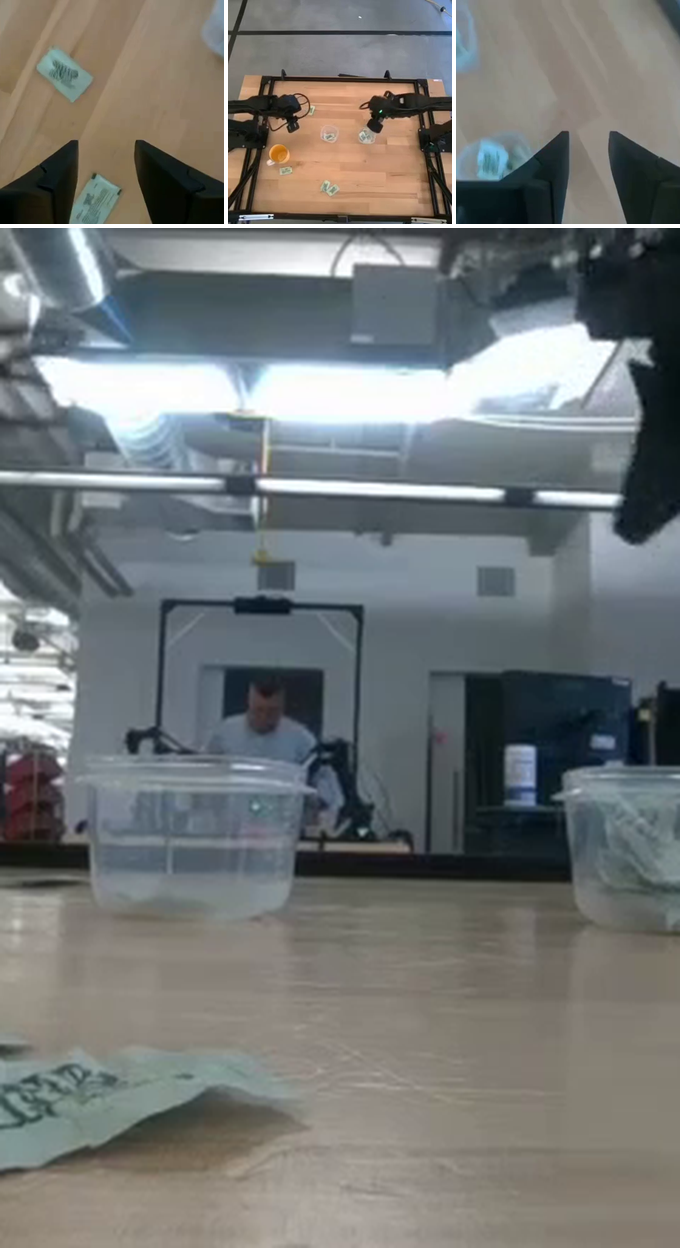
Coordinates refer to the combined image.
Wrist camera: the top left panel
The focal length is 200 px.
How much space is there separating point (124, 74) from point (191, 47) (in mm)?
76

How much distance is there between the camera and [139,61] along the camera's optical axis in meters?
0.23

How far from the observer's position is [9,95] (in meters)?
0.21

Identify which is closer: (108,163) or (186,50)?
(108,163)

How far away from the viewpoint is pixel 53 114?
0.21 meters

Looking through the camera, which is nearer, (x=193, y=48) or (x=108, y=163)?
(x=108, y=163)

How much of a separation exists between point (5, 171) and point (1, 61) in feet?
0.41

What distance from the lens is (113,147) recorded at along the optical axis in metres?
0.21

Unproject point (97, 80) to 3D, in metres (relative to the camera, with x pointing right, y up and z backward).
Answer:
(-0.017, 0.035, -0.220)

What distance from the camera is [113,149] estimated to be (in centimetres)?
20.9

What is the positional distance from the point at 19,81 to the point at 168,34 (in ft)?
0.57

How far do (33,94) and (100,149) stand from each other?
95 mm

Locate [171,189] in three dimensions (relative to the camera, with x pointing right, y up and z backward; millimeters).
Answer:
(20, -26, -71)

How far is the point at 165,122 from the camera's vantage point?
0.708ft

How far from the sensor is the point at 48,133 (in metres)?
0.21

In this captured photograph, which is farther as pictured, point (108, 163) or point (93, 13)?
point (93, 13)

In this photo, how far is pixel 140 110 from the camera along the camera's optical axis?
0.22 m
